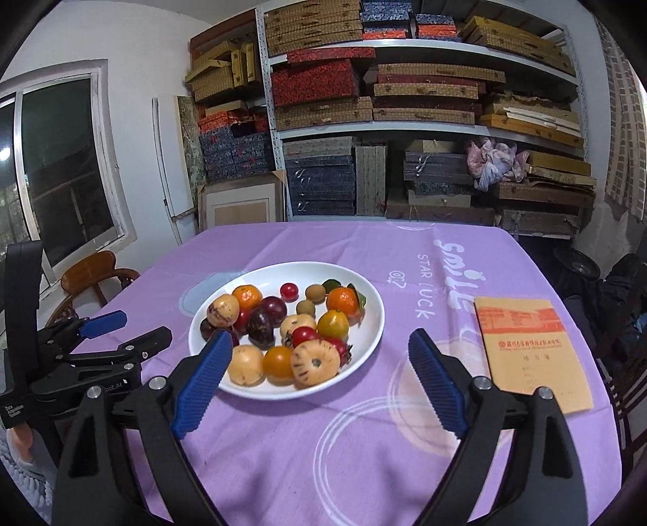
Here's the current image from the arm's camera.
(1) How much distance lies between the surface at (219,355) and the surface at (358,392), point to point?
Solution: 183 millimeters.
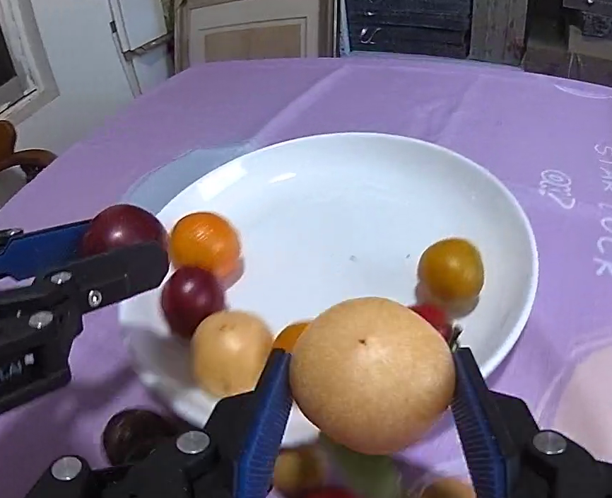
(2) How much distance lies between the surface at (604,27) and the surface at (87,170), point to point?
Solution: 1215 millimeters.
